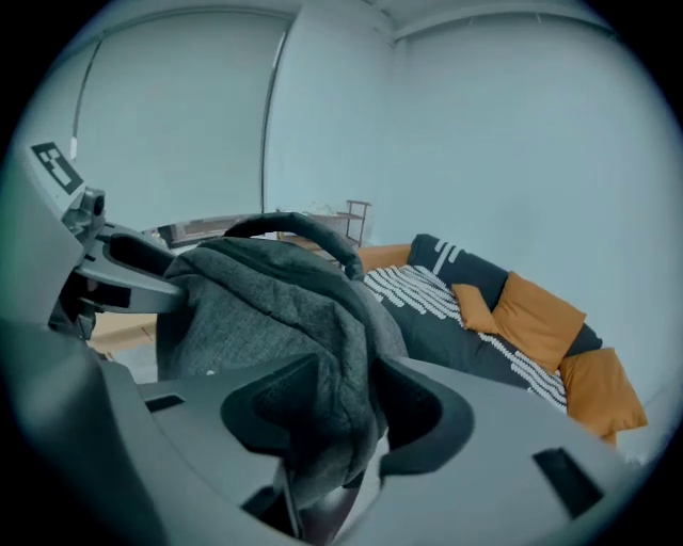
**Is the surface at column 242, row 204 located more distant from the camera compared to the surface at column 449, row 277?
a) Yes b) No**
a) Yes

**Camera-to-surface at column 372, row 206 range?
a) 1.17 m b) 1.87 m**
b) 1.87 m

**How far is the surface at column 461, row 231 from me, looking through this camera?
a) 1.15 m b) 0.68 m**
a) 1.15 m

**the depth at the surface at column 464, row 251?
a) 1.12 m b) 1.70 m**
a) 1.12 m

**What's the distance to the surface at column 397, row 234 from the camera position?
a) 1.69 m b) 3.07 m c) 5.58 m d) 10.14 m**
a) 1.69 m

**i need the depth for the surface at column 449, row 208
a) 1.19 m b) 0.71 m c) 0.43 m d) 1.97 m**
a) 1.19 m

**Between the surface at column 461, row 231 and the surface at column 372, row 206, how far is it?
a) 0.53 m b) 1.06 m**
b) 1.06 m

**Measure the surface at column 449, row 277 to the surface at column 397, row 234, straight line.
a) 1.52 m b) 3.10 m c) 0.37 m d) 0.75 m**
d) 0.75 m

